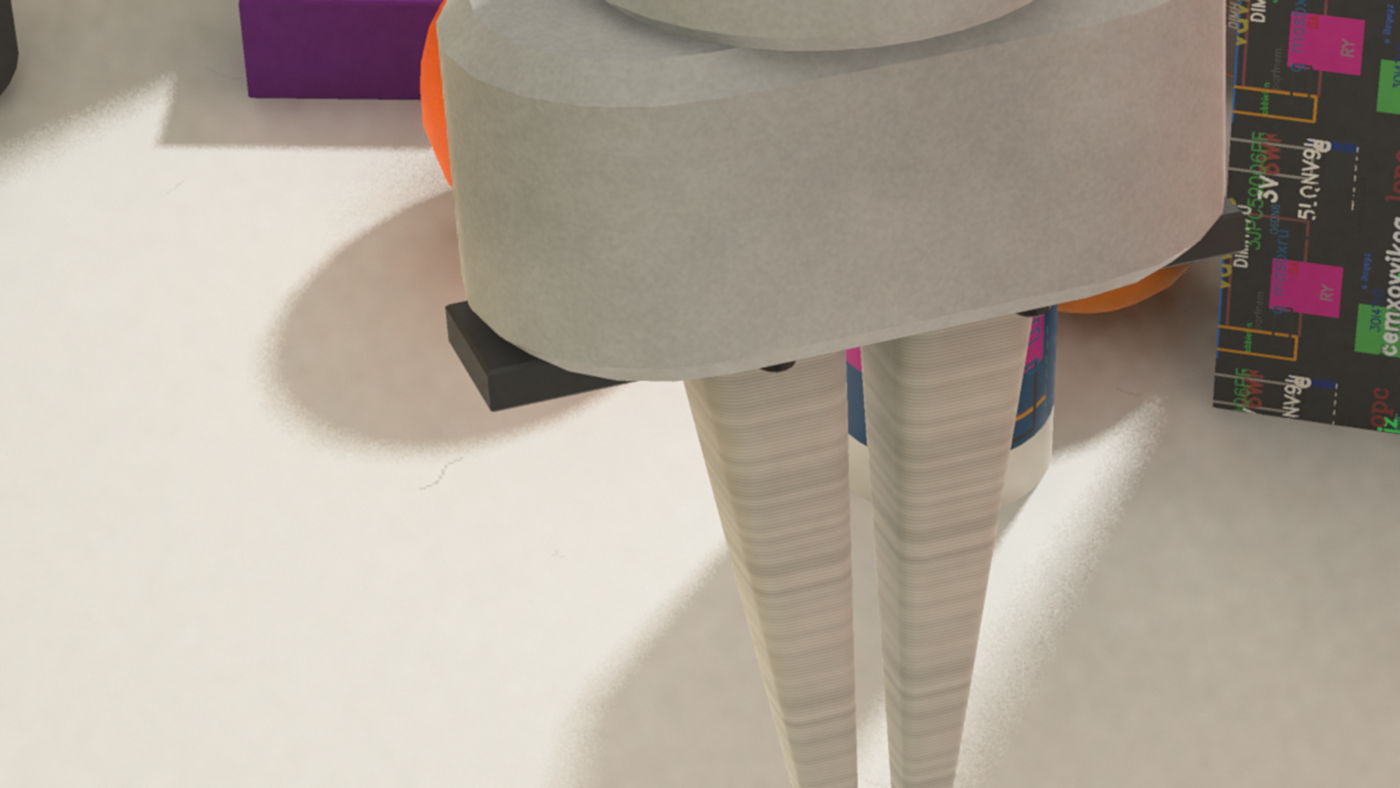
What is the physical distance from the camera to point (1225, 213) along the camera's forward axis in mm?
543

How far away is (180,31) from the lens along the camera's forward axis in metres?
1.059

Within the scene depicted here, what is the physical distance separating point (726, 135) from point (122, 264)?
50.7 cm

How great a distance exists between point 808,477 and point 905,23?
0.077 m

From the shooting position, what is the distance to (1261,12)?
863mm

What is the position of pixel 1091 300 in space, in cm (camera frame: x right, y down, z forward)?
(8.7, -2.1, 93.6)

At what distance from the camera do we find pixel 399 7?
1.015 m

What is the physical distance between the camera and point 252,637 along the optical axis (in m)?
0.875

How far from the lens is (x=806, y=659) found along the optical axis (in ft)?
1.830

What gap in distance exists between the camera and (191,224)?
0.993 m

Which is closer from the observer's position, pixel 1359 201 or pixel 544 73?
pixel 544 73

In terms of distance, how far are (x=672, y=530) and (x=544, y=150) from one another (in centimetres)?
40.7

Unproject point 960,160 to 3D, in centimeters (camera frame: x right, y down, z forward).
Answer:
(3.1, -2.8, 50.5)

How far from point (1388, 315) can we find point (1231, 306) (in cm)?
3.4

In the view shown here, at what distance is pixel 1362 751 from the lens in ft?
2.757

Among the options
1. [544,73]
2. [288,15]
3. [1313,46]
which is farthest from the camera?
[288,15]

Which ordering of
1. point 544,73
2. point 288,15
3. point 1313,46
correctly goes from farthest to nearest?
point 288,15 > point 1313,46 > point 544,73

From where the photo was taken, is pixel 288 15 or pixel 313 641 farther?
pixel 288 15

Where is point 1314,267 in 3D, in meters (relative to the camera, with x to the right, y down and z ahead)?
(0.132, -0.027, 0.898)

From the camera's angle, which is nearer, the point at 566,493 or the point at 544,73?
the point at 544,73

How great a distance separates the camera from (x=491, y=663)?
86.7 centimetres

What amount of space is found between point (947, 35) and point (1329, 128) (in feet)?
1.281

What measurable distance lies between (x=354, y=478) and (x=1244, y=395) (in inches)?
7.74
